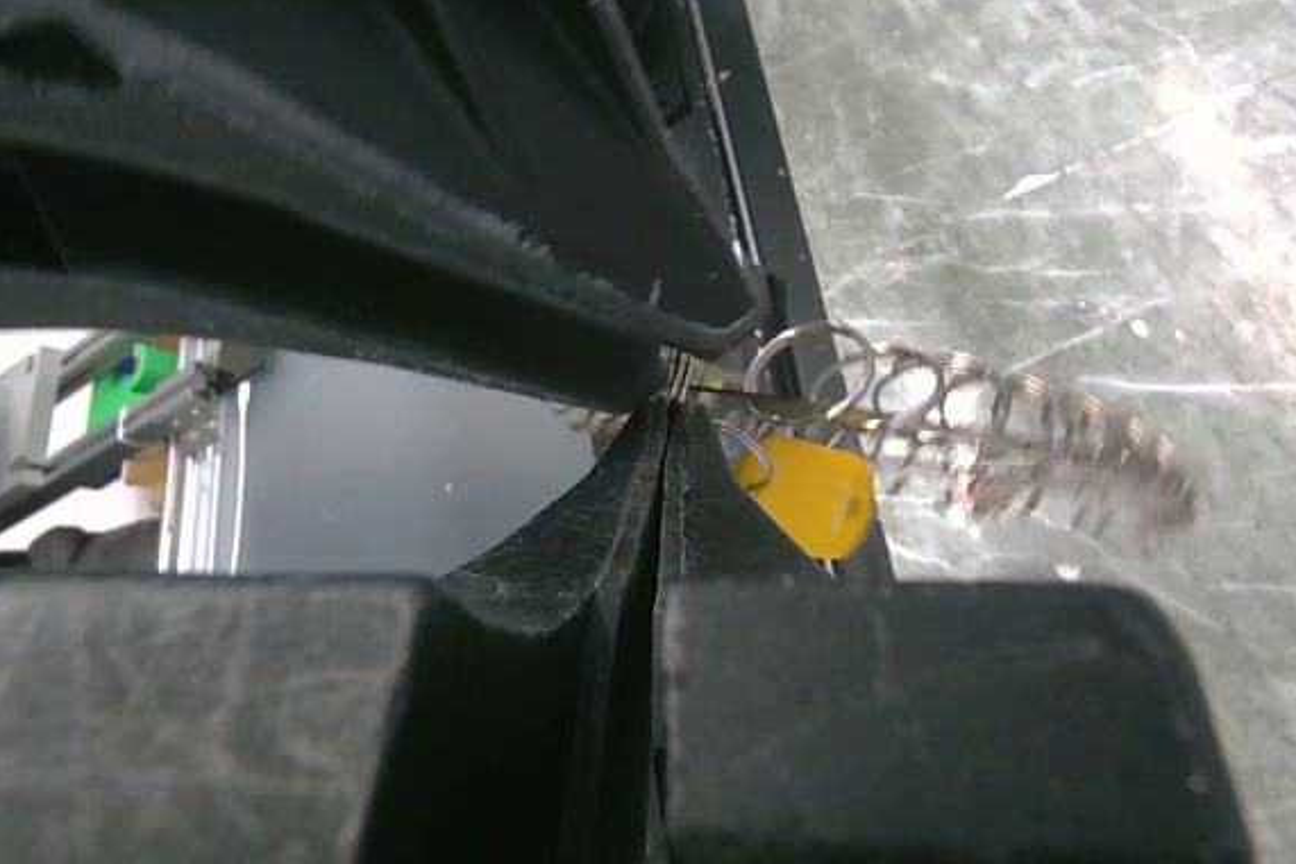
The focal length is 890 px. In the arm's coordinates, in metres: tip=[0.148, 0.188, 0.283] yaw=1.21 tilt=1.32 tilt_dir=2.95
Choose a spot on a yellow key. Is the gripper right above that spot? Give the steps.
Yellow key: at (818, 495)
Spot straight below the gripper: (670, 426)
Gap right in the picture ≈ 0.011 m
Gap up in the picture ≈ -0.007 m
Picture right, in the arm's axes = (cos(yaw), sin(yaw)) = (cos(1.21), sin(1.21)) = (0.353, 0.936)
Picture up, in the arm's axes = (-sin(yaw), cos(yaw)) = (-0.936, 0.353)
Move = gap right × picture right + gap up × picture up = 0.011 × (0.353, 0.936) + (-0.007) × (-0.936, 0.353) = (0.010, 0.008) m
Goal = tip + move = (0.148, 0.188) + (0.010, 0.008) = (0.158, 0.196) m
Distance to move = √(0.010² + 0.008²) = 0.013 m
Lined up (within 0.02 m)? 0.013 < 0.02, so yes
